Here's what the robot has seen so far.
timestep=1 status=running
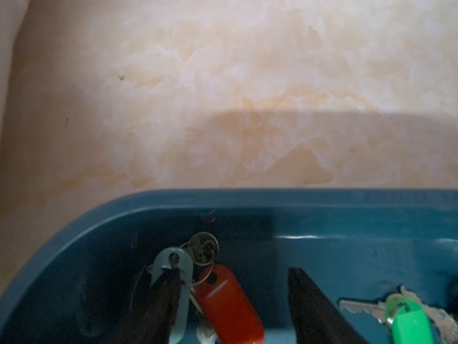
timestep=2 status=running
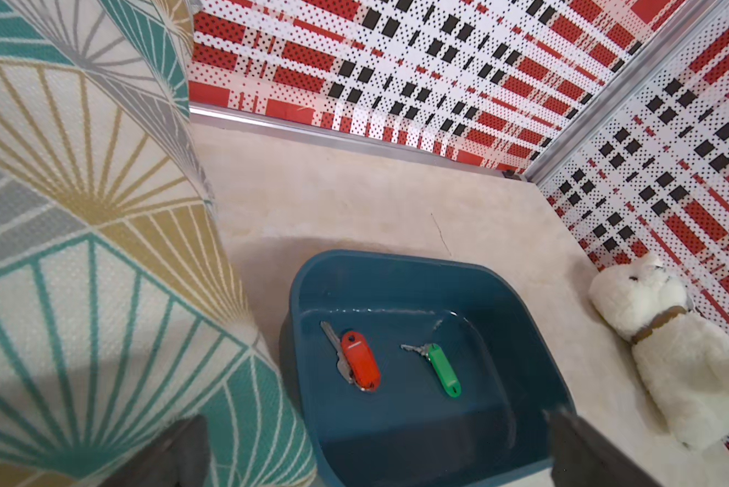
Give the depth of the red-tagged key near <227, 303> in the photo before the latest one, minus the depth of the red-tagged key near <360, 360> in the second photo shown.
-0.206 metres
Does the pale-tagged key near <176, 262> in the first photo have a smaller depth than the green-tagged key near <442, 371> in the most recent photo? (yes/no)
Yes
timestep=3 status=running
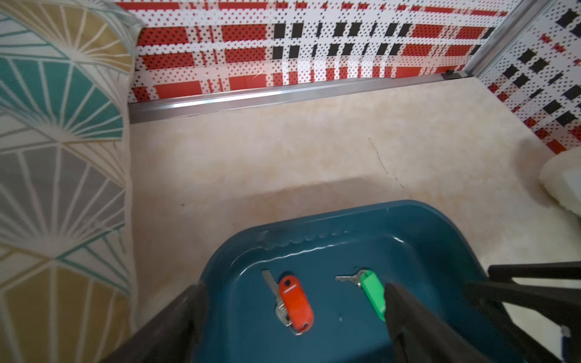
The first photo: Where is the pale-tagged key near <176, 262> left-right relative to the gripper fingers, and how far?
0.032 metres left
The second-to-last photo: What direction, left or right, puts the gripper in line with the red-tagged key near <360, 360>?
Left
